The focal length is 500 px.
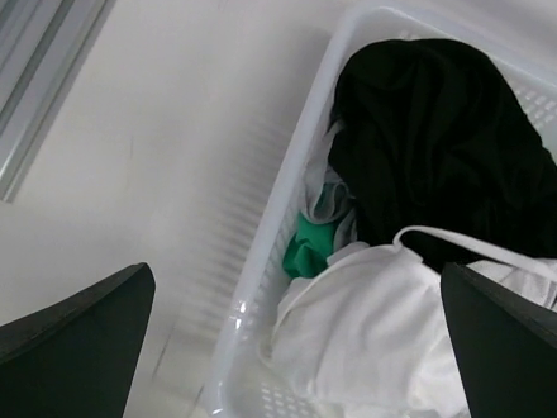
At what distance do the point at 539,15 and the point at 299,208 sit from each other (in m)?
0.380

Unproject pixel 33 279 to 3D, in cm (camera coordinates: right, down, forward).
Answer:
(-19.8, 5.7, 40.8)

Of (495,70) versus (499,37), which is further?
(499,37)

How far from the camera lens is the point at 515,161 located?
34.8cm

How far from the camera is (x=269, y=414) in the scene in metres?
0.345

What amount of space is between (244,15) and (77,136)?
0.626ft

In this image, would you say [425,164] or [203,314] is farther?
[203,314]

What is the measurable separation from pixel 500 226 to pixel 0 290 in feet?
1.275

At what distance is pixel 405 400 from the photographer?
0.916 feet

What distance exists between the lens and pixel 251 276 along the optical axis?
13.12 inches

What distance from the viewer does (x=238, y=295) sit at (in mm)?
330

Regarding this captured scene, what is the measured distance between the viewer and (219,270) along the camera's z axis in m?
0.432

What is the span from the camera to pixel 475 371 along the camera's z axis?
119 millimetres

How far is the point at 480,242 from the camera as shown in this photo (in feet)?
1.087

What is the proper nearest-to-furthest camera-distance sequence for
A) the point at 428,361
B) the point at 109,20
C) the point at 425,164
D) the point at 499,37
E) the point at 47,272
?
the point at 428,361 < the point at 425,164 < the point at 47,272 < the point at 109,20 < the point at 499,37

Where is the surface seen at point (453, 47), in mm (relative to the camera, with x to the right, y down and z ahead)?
(137, -126, 382)

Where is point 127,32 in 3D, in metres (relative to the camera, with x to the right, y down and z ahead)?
(-0.136, -0.160, 0.456)

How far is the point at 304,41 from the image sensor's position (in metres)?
0.483

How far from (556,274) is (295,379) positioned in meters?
0.189

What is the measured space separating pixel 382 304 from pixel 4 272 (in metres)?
0.304

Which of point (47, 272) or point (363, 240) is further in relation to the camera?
point (47, 272)

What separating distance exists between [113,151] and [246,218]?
12.8cm

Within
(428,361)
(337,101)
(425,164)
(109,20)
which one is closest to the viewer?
(428,361)
